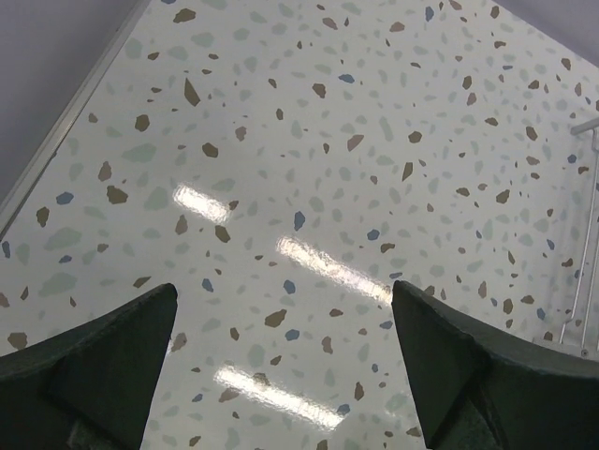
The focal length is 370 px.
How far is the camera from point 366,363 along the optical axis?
1.336ft

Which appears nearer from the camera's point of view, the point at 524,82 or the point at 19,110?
the point at 19,110

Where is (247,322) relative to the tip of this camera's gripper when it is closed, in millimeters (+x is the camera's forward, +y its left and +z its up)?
(238, 53, -75)

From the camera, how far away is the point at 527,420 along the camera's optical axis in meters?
0.063

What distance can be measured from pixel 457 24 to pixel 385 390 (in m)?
0.473

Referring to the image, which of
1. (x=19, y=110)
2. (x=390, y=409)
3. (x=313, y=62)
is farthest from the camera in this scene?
(x=313, y=62)

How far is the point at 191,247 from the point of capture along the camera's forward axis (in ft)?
1.255

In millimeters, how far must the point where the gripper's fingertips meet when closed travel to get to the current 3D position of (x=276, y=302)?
253

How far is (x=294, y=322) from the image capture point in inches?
15.58

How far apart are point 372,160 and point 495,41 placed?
0.256 m

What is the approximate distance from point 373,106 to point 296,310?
0.852ft

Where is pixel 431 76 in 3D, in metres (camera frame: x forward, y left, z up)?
(0.465, -0.162, 0.194)

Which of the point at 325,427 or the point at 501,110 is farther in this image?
the point at 501,110

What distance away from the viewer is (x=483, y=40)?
19.23 inches

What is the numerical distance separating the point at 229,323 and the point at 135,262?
115 mm

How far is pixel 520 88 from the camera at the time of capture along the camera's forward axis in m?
0.492

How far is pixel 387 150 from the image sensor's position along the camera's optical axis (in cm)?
44.1

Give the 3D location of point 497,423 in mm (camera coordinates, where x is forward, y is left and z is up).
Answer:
(72, -38, -39)

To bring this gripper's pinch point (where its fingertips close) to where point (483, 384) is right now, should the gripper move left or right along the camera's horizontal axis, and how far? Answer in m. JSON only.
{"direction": "right", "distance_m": 0.046}

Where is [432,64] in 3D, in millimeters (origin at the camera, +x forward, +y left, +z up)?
(468, -165, 211)

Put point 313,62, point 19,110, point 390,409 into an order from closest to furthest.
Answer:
point 19,110 < point 390,409 < point 313,62

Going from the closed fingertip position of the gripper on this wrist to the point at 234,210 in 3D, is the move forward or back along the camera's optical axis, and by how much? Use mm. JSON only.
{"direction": "forward", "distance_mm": 247}

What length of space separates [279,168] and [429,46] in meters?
0.260

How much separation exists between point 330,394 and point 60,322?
0.283 metres

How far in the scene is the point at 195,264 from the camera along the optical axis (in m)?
0.381

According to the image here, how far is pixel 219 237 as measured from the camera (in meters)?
0.390

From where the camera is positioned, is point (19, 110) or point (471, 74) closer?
point (19, 110)
